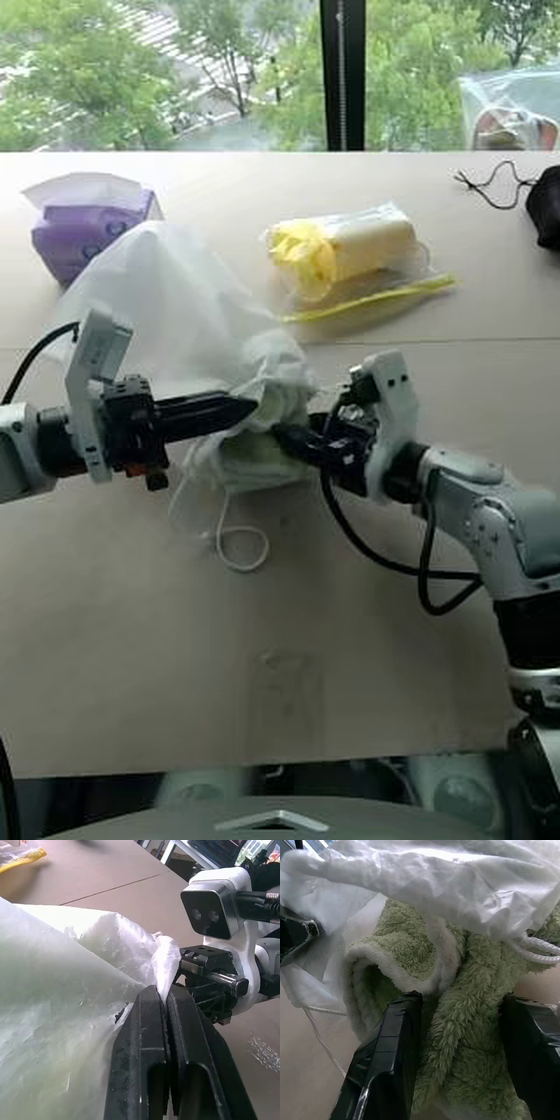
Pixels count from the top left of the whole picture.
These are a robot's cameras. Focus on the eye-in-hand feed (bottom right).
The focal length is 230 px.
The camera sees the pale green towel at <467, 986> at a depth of 3.1 in.
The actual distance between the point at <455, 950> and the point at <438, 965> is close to 0.4 in.
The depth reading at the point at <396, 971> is 3.7 in.
